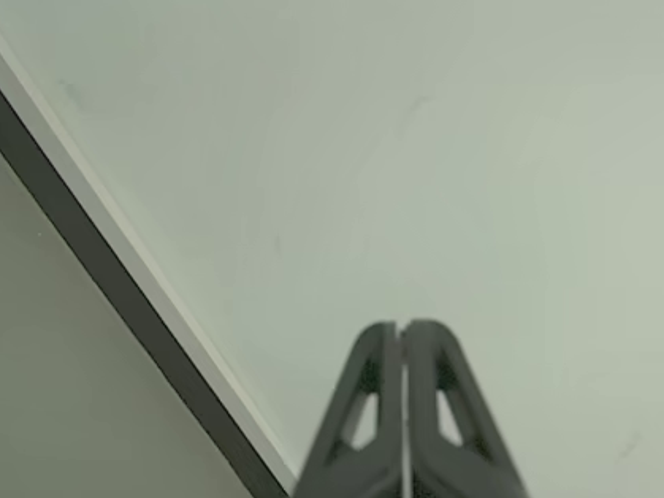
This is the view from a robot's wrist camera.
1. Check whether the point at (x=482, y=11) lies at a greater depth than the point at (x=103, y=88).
No.
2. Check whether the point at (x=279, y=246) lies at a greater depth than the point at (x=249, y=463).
No.
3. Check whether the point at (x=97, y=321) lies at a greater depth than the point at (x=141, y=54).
Yes.
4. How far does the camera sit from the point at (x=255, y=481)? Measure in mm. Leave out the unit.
901
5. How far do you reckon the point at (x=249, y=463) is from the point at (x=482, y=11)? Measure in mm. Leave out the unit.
559
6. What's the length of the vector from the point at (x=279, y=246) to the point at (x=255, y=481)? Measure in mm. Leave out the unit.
318
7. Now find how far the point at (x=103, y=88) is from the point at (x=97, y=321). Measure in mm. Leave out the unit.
235
